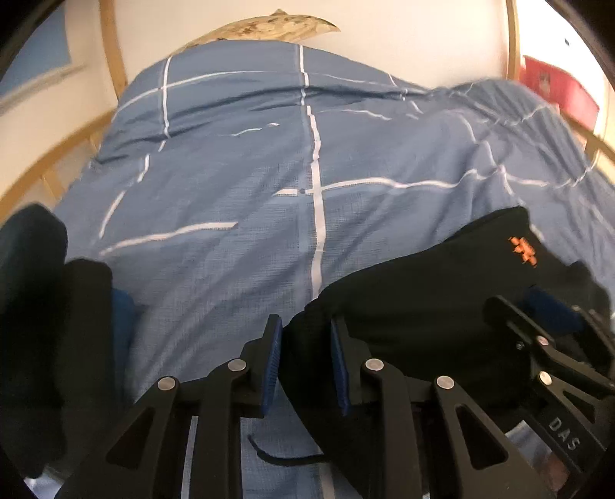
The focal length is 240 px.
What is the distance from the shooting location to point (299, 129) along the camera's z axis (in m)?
0.336

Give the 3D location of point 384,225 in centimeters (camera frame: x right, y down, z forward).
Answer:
(7.7, -3.4, 21.5)

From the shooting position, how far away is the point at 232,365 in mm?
77

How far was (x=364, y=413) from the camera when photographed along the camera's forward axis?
0.064m

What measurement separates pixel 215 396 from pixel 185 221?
0.700 ft

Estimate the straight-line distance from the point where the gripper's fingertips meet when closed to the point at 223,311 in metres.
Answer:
0.073

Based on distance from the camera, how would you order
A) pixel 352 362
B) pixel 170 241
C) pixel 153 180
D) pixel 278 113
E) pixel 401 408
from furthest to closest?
pixel 278 113 → pixel 153 180 → pixel 170 241 → pixel 352 362 → pixel 401 408

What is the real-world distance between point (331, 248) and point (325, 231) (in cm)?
1.6

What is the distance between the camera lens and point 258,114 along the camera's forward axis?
0.425 meters

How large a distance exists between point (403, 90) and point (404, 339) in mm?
777

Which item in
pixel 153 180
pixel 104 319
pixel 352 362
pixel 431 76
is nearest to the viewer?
pixel 352 362

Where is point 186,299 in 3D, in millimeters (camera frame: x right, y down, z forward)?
(-96, 31, 174)

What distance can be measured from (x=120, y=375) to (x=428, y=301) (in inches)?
8.78

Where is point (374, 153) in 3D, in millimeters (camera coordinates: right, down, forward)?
(83, -129, 254)

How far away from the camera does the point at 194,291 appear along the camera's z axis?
0.178 m

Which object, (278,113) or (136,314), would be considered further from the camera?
(278,113)

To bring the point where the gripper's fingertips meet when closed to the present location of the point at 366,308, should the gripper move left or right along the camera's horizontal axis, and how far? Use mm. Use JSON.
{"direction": "right", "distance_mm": 35}

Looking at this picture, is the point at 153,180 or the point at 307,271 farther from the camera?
the point at 153,180

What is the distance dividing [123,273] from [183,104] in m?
0.438

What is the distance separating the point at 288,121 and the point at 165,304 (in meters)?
0.364

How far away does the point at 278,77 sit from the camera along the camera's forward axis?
1.415ft

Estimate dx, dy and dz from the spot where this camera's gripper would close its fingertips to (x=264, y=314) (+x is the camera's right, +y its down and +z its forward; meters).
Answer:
(-0.029, 0.005, 0.037)

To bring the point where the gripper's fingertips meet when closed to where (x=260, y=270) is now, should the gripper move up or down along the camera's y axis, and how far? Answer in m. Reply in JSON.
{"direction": "up", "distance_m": 0.027}

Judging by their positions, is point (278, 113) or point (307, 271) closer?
point (307, 271)

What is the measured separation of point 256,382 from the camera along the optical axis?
7.3cm

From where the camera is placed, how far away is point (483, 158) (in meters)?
0.271

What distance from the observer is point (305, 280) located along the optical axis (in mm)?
183
